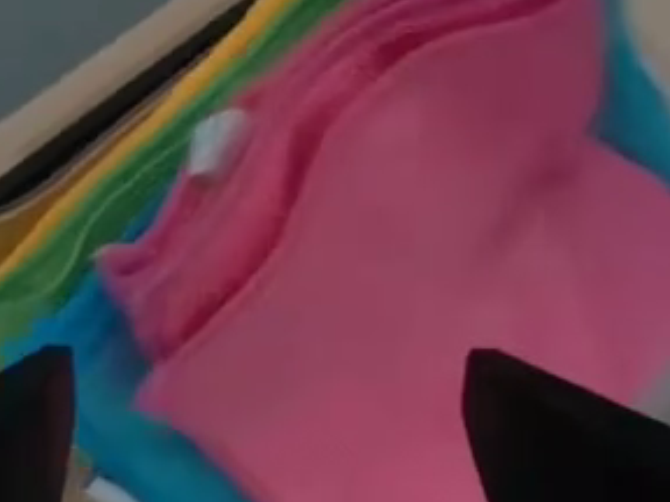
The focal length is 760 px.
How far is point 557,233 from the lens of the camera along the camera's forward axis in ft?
0.697

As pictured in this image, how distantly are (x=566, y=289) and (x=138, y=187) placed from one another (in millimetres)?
116

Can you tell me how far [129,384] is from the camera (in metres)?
0.178

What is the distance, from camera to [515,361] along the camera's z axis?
0.106 m

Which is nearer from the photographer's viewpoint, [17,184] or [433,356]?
[433,356]

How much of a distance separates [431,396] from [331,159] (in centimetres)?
6.6

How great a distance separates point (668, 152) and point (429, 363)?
0.327 feet

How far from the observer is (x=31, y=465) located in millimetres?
81

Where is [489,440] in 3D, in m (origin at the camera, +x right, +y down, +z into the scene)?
(0.020, 0.025, 0.103)

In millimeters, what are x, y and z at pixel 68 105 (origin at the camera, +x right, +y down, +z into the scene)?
(-95, -52, 259)

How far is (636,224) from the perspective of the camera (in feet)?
0.720

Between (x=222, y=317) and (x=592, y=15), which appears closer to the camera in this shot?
(x=222, y=317)

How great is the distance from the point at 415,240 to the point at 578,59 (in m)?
0.065

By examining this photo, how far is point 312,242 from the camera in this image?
185 millimetres

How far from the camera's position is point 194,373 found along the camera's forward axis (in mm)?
176

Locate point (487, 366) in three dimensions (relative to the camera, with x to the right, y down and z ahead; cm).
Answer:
(2.0, 1.6, 10.6)

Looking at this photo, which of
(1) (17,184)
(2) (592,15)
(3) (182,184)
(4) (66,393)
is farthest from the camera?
(1) (17,184)

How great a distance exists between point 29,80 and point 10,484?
0.751 feet

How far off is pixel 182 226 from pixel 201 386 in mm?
39

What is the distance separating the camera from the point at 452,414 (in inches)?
7.81

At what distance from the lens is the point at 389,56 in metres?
0.189

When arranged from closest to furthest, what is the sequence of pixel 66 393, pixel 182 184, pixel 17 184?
pixel 66 393, pixel 182 184, pixel 17 184
